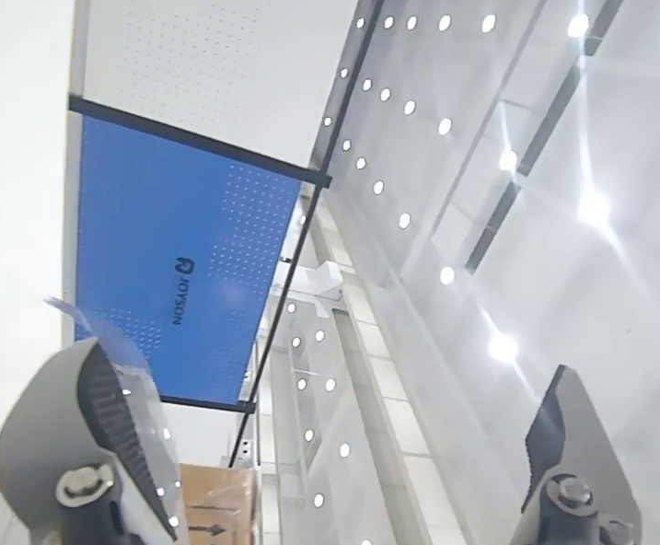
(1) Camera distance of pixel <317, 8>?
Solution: 1.87 metres
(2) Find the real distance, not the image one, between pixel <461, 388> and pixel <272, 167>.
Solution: 8.45 metres
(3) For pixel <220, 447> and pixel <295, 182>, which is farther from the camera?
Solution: pixel <220, 447>
